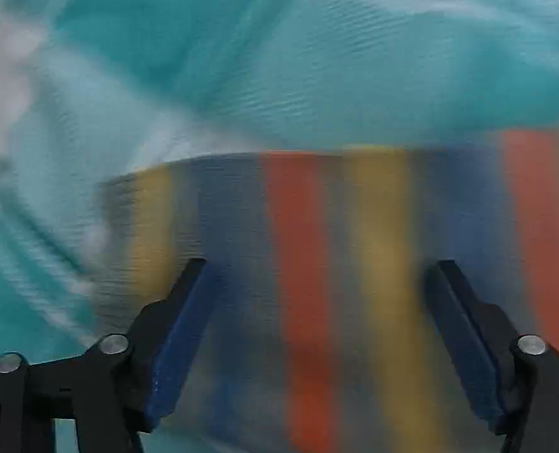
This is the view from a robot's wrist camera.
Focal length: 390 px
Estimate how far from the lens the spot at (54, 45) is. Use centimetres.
14.4

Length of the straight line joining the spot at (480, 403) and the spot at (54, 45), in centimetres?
20.1

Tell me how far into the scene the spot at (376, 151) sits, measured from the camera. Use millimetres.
118

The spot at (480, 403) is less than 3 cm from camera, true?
no

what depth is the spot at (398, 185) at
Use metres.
0.113

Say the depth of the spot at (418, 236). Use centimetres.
10.8

